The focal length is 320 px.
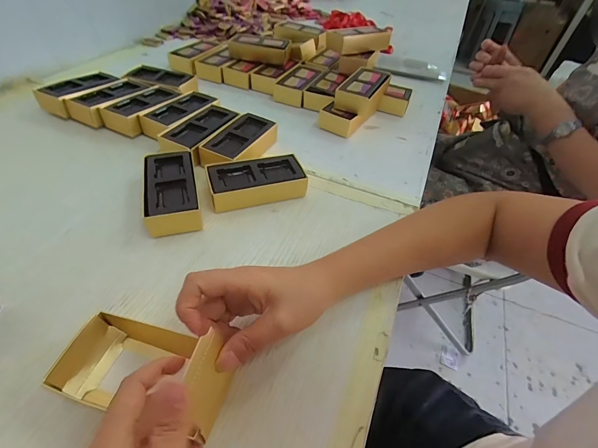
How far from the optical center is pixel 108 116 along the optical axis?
46.3 centimetres

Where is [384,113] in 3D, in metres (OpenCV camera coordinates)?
(0.154, -0.199, 0.577)

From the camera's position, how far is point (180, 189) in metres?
0.36

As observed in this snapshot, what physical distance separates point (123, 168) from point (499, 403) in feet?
3.67

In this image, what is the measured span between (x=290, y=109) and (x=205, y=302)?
0.44 metres

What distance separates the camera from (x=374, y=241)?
0.981ft

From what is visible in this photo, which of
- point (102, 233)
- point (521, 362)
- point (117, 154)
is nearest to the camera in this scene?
point (102, 233)

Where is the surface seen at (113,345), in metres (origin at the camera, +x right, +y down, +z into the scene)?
(-0.151, 0.099, 0.262)

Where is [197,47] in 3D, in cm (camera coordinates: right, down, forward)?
(-21.0, -36.3, 66.2)

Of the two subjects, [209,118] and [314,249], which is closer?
[314,249]

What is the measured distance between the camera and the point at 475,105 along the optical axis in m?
1.37

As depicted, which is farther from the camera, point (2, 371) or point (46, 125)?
point (46, 125)

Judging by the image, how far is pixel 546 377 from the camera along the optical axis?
99.5 cm

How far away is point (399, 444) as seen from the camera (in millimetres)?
367

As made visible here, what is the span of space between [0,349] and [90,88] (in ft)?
1.33

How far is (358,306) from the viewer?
306 mm

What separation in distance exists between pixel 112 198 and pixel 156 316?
0.18m

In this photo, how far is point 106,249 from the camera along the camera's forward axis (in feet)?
1.10

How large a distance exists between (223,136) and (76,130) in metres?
0.23

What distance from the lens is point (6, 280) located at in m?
0.30

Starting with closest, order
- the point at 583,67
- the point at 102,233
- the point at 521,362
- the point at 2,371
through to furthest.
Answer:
1. the point at 2,371
2. the point at 102,233
3. the point at 583,67
4. the point at 521,362

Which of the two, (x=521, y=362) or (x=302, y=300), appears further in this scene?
(x=521, y=362)

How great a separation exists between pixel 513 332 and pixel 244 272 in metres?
1.22
